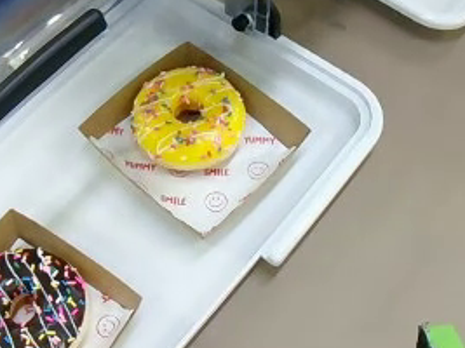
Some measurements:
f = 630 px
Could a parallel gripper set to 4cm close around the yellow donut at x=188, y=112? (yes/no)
no
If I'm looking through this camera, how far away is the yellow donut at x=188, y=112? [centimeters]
around 51.8cm
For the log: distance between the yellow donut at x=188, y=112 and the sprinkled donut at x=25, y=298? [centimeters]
around 20.1cm
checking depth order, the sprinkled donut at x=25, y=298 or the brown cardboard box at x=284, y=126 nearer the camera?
the sprinkled donut
